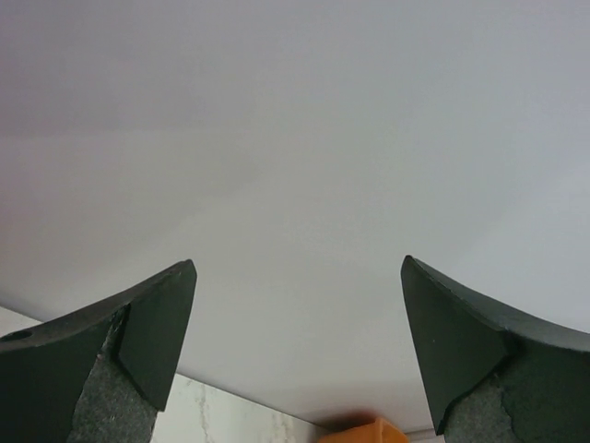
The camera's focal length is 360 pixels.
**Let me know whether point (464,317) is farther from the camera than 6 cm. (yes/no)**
yes

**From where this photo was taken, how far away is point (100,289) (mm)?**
about 338 mm

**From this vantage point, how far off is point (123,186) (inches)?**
about 9.6 in

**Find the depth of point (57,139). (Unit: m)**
about 0.211 m

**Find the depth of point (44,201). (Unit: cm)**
about 24.9 cm

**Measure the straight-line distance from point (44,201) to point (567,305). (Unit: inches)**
about 21.6 in

